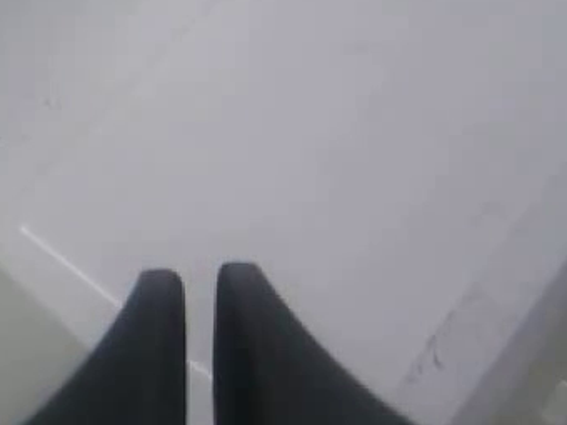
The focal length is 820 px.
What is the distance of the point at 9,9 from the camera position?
0.377 meters

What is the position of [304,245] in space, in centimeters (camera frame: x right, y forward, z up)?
(0.8, 31.7, -1.3)

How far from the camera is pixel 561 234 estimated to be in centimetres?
26.8

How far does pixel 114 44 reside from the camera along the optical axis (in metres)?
0.425

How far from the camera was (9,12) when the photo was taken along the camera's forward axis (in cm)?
37.7

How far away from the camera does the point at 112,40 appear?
1.388 ft

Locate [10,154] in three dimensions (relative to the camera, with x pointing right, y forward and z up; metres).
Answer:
(-0.138, 0.403, 0.029)

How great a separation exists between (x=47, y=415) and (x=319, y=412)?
2.5 cm

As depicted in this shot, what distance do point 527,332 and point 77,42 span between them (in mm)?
263

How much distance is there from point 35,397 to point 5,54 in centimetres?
19.4

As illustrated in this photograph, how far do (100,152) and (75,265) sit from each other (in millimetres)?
79

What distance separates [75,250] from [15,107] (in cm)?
8.0

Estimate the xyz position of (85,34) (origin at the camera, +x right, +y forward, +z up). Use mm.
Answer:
(-102, 410, 92)

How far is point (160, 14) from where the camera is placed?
441mm

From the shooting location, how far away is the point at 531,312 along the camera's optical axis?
10.02 inches

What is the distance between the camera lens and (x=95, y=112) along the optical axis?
0.432 m

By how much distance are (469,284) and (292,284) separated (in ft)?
0.215

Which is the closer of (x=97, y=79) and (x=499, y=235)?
(x=499, y=235)

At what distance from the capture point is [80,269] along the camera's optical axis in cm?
36.9
